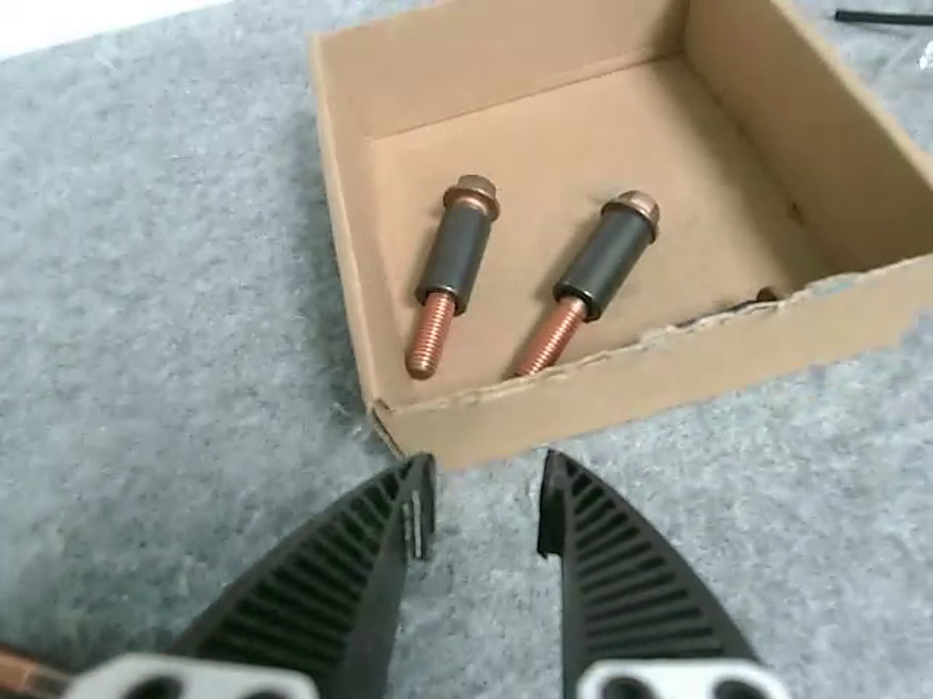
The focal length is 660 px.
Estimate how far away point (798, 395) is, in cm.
19.3
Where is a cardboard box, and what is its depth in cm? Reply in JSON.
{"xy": [613, 386], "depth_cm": 16.9}
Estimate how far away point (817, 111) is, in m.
0.199
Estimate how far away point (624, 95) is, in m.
0.268
